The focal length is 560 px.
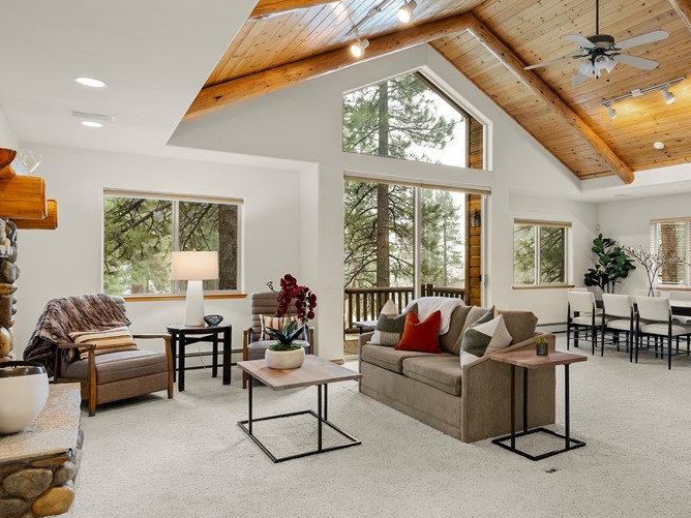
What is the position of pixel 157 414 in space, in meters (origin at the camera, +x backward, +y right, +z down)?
(-4.65, -1.45, 1.22)

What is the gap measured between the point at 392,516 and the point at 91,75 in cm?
318

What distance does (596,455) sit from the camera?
333 cm

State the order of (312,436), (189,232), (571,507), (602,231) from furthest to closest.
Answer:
(602,231)
(189,232)
(312,436)
(571,507)

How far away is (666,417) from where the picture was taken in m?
4.09

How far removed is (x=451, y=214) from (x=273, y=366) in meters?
4.82

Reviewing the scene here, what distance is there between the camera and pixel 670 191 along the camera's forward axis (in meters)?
8.29

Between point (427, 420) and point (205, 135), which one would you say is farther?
point (205, 135)

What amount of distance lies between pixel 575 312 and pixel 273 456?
5.41m

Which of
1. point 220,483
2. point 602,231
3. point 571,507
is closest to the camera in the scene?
point 571,507

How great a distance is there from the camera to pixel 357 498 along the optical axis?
9.46 ft

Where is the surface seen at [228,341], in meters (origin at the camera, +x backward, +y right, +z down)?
(-5.57, -1.10, 0.79)

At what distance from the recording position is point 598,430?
12.5 ft

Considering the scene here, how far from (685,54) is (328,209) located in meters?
4.34

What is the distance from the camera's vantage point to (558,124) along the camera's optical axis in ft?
26.0

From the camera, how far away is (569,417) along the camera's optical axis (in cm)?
381

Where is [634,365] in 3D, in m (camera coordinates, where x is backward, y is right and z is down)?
(-6.20, 3.38, 1.25)

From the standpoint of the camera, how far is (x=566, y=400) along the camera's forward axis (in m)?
3.49

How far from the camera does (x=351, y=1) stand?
14.3 ft

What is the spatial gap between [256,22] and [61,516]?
3298 mm

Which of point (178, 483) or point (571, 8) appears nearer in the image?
point (178, 483)

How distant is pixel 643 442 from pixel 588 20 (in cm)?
471

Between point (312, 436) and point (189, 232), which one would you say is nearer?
point (312, 436)
